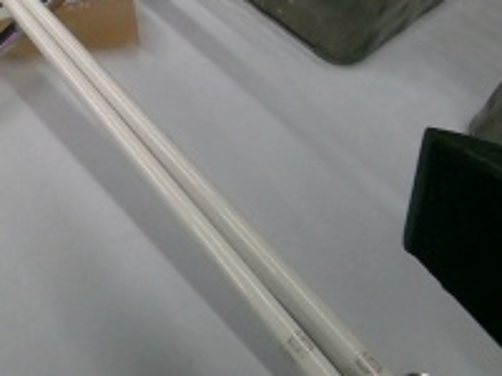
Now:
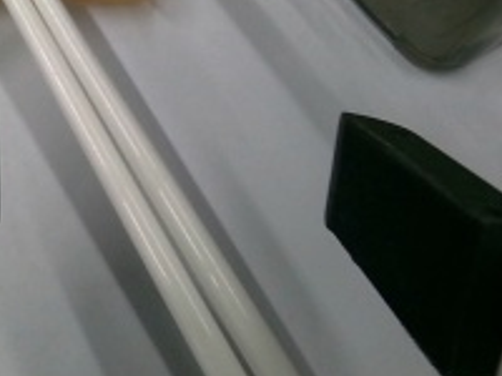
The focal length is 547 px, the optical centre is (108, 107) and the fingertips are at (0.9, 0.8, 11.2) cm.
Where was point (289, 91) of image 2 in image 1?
[246, 91]
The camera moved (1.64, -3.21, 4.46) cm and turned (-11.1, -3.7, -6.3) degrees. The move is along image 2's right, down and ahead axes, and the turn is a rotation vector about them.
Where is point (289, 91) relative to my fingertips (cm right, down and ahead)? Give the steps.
Match in image 1: (246, 91)
Lens distortion: small
Corrected for the turn = (246, 91) rotated by (11.1, 3.7, 6.3) degrees = (295, 0)
Parallax in y = 0 - 91 = -91 px
Pixels from centre = 0 - 107 = -107 px
Depth = (focal length * move down - pixels from centre * move ahead) / parallax = (547 * (-3.21) - (-107) * 4.46) / (-91) = (-1755.87 - (-477.22)) / (-91) = -1278.65 / (-91) = 14.1 cm
Right of the camera = (x - centre x) * depth / focal length = (289 - 108) * 14.1 / 547 = 4.7 cm
Down from the camera = (y - centre y) * depth / focal length = (91 - 107) * 14.1 / 547 = -0.4 cm
From the fingertips = (right, down, depth) - fingertips = (4.7, -0.4, 14.1) - (0.9, 0.8, 11.2) = (3.8, -1.2, 2.9) cm
Would closing now pinch that exact spot? no
